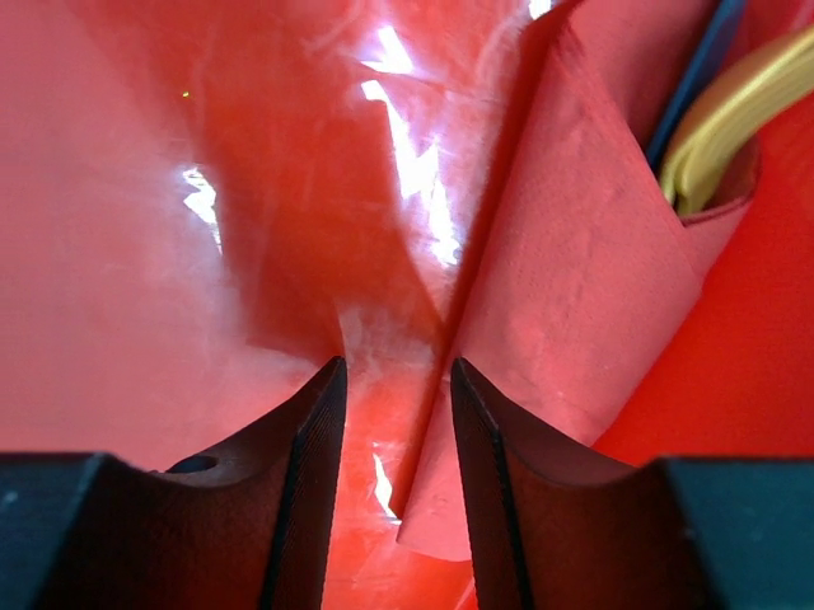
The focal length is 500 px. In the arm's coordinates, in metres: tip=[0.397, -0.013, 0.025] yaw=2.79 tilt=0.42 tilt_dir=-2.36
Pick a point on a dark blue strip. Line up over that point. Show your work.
Dark blue strip: at (697, 70)
Where the gripper would land: (392, 355)
Gap right in the picture ≈ 0.072 m
Gap up in the picture ≈ 0.081 m
Picture right, in the arm's axes = (cos(yaw), sin(yaw)) = (cos(2.79), sin(2.79)) = (-0.939, 0.344)
Picture up, in the arm's axes = (-sin(yaw), cos(yaw)) = (-0.344, -0.939)
Move = gap right × picture right + gap up × picture up = 0.072 × (-0.939, 0.344) + 0.081 × (-0.344, -0.939) = (-0.095, -0.051) m
Target = tip + move = (0.397, -0.013) + (-0.095, -0.051) = (0.302, -0.064) m
Distance to move = √((-0.095)² + (-0.051)²) = 0.108 m
Lined up to begin with (within 0.02 m)? 0.108 ≥ 0.02, so no
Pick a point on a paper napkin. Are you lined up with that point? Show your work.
Paper napkin: at (572, 267)
Where the gripper would land: (392, 355)
Gap right in the picture ≈ 0.045 m
Gap up in the picture ≈ 0.035 m
Picture right, in the arm's axes = (cos(yaw), sin(yaw)) = (cos(2.79), sin(2.79)) = (-0.939, 0.344)
Picture up, in the arm's axes = (-sin(yaw), cos(yaw)) = (-0.344, -0.939)
Move = gap right × picture right + gap up × picture up = 0.045 × (-0.939, 0.344) + 0.035 × (-0.344, -0.939) = (-0.054, -0.017) m
Target = tip + move = (0.397, -0.013) + (-0.054, -0.017) = (0.343, -0.030) m
Distance to move = √((-0.054)² + (-0.017)²) = 0.057 m
Lined up (within 0.02 m)? 0.057 ≥ 0.02, so no
